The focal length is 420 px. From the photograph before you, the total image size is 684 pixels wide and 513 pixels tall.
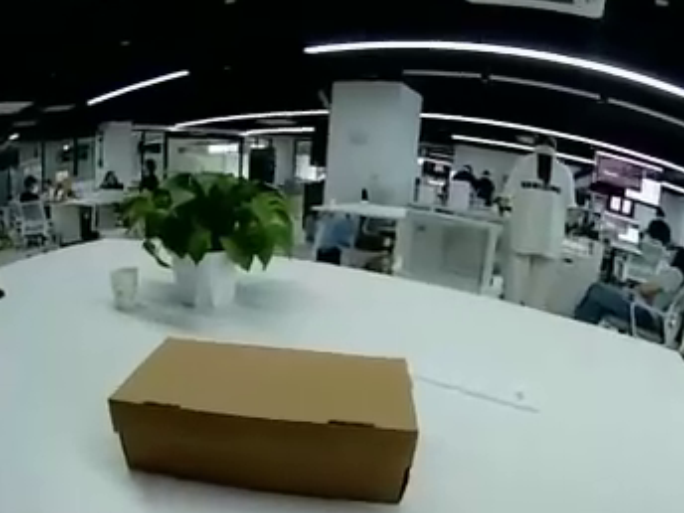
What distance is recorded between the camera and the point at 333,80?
19.228 ft

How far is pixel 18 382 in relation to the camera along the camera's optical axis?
49.7cm

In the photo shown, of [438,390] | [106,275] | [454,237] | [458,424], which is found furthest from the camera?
[454,237]

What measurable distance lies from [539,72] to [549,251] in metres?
3.224

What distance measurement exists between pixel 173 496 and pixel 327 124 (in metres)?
6.040

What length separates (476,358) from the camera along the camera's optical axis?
0.728 metres

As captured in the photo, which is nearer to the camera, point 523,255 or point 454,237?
point 454,237

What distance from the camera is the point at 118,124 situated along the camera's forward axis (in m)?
5.734

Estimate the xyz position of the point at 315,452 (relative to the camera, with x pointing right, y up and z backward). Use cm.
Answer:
(-2.3, -17.4, -34.5)

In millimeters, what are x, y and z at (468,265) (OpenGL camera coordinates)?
(606, -27, -1972)

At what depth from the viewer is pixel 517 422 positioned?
0.518 meters

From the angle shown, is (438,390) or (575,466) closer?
(575,466)

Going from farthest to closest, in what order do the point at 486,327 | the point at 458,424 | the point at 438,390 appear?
the point at 486,327
the point at 438,390
the point at 458,424

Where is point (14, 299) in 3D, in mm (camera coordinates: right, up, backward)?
(-891, -59, -899)

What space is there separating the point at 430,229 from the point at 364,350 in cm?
143.4

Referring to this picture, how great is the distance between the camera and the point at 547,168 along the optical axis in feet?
8.677

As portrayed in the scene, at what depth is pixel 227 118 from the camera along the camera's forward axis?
5.819m

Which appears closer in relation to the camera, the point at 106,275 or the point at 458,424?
the point at 458,424

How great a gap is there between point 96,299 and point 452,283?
5.249 feet

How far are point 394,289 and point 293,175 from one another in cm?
510.5

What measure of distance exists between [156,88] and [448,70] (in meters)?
4.183

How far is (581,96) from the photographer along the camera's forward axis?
4724 millimetres

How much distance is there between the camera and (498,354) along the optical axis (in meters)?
0.754
